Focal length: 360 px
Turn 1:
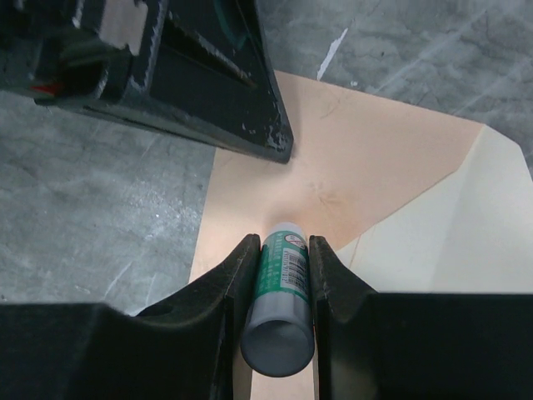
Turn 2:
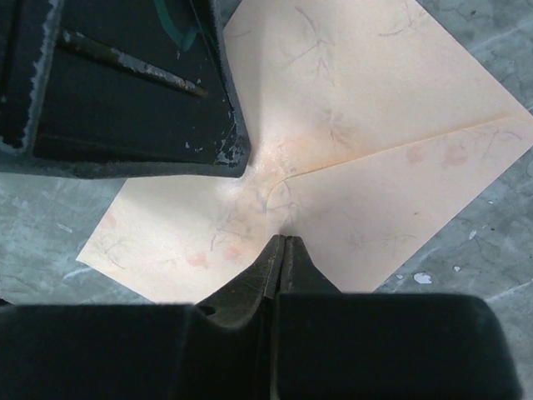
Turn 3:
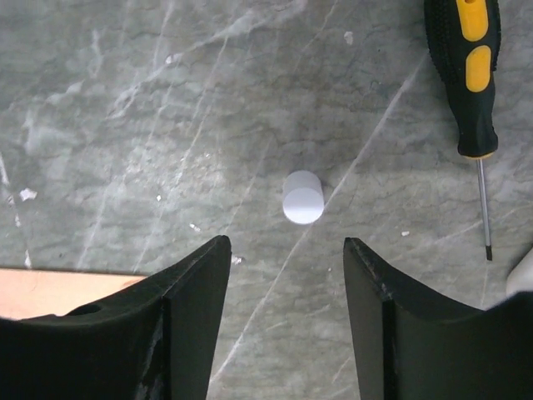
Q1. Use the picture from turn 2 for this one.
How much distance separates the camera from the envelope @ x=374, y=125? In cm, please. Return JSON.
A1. {"estimate_cm": 12.9}

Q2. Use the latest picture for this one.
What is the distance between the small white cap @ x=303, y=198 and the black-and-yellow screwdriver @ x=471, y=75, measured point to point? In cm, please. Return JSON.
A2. {"estimate_cm": 8.7}

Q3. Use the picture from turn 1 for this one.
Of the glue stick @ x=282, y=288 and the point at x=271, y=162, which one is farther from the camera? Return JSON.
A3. {"estimate": "point at x=271, y=162"}

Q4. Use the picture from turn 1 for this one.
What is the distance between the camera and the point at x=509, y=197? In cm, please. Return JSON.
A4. {"estimate_cm": 15.5}

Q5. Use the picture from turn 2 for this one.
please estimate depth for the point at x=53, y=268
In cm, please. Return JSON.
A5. {"estimate_cm": 17.1}

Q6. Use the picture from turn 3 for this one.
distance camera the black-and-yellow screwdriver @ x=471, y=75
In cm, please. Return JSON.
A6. {"estimate_cm": 13.6}

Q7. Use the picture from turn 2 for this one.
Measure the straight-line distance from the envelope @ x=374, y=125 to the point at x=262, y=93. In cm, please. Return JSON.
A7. {"estimate_cm": 4.2}

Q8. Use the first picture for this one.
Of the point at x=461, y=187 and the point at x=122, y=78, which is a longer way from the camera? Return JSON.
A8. {"estimate": "point at x=461, y=187"}

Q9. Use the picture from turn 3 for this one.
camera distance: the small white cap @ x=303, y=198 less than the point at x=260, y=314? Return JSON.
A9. {"estimate": true}

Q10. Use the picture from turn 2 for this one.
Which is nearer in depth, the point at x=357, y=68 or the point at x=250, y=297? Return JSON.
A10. {"estimate": "point at x=250, y=297"}

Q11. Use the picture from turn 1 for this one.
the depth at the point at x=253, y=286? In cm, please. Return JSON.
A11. {"estimate_cm": 12.4}

